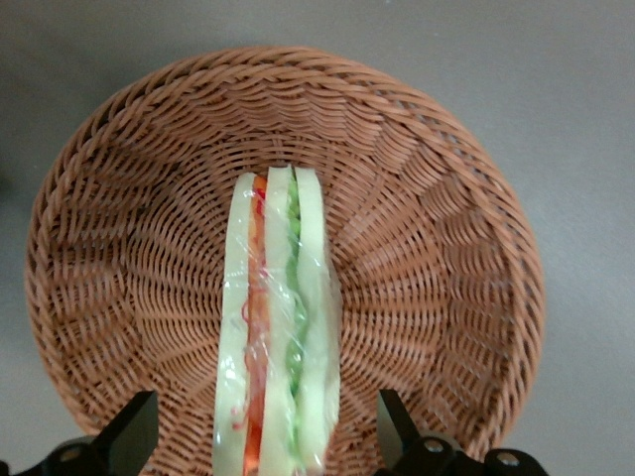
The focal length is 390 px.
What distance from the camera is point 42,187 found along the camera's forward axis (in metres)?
0.210

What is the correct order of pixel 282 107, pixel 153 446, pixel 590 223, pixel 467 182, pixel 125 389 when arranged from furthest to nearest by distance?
pixel 125 389 → pixel 590 223 → pixel 282 107 → pixel 467 182 → pixel 153 446

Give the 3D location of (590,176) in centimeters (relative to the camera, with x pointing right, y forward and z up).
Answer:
(16.1, 22.8, 4.0)

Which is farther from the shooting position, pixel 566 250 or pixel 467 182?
pixel 566 250

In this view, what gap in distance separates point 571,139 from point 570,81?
1.26 inches

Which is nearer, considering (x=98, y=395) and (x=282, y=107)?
(x=282, y=107)

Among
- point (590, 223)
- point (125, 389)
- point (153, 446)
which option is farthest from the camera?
point (125, 389)

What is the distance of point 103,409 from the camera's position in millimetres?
251

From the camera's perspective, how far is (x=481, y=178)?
0.602ft

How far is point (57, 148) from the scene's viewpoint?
0.847ft

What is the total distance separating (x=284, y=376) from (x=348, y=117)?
0.129 m

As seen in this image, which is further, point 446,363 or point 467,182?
point 446,363

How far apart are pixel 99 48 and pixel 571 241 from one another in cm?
31.9

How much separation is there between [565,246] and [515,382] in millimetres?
93

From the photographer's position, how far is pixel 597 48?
212 mm

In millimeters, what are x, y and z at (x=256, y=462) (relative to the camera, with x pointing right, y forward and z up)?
(-25, 147, -85)

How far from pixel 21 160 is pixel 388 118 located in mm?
251

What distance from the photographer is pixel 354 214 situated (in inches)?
9.20

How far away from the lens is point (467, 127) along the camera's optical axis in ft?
0.749

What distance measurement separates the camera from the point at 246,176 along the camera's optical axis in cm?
21.4

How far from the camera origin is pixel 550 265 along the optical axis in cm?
24.3

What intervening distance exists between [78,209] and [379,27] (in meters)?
0.203

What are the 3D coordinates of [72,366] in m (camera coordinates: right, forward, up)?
(-0.157, 0.242, -0.078)
